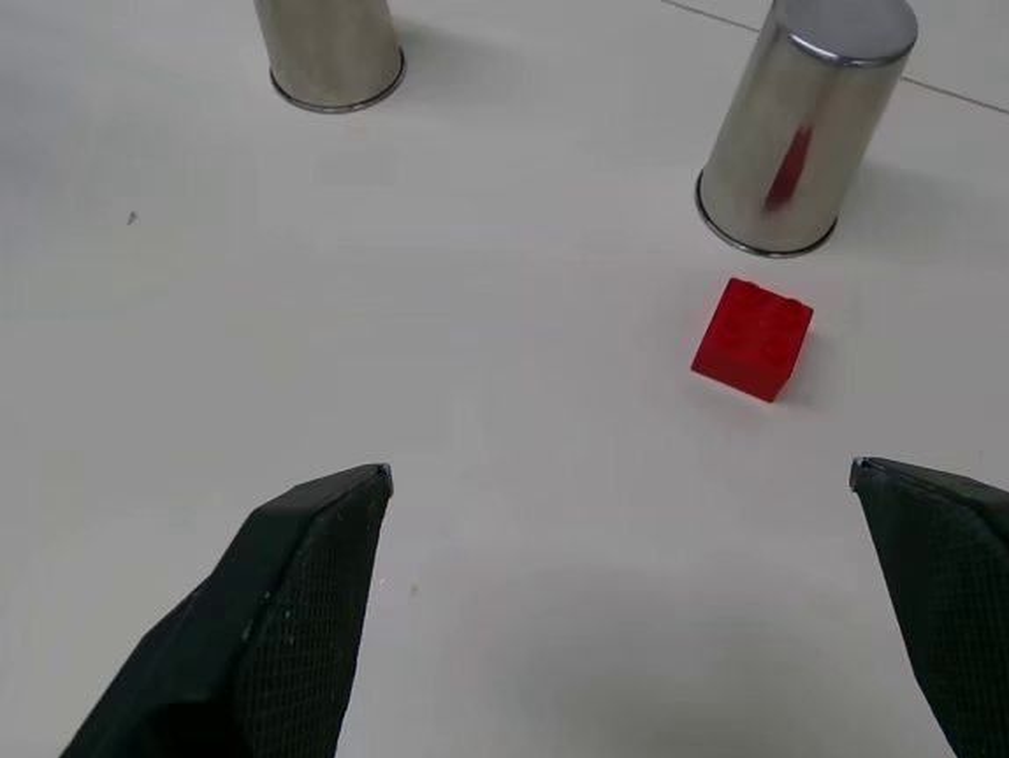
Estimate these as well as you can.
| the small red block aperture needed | 1.2 inches |
